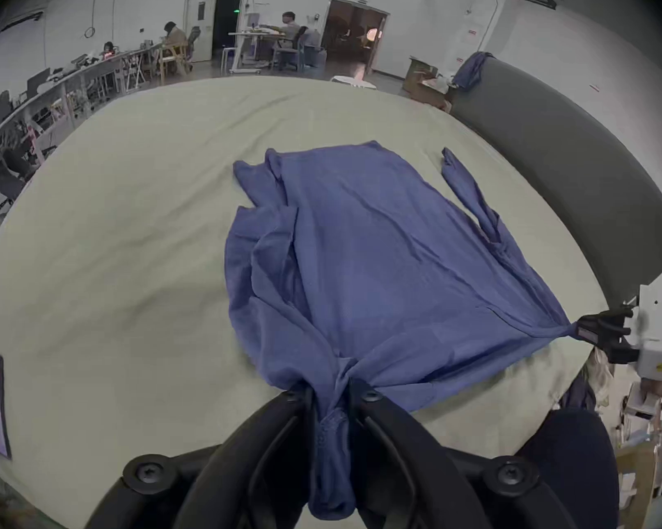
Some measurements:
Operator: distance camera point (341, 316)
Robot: Looking through the camera, point (341, 316) is about 19.0cm away.
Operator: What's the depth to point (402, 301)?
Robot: Measured from the camera, point (402, 301) is 20.9cm away.
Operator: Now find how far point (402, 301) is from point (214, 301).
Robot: Taking depth into account, point (214, 301) and point (402, 301) are 18.7cm apart.
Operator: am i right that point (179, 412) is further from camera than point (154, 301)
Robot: no
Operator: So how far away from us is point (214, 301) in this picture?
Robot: Looking through the camera, point (214, 301) is about 22.0cm away.
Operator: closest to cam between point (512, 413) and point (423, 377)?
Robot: When point (512, 413) and point (423, 377) are compared by distance to the camera, the closer is point (423, 377).
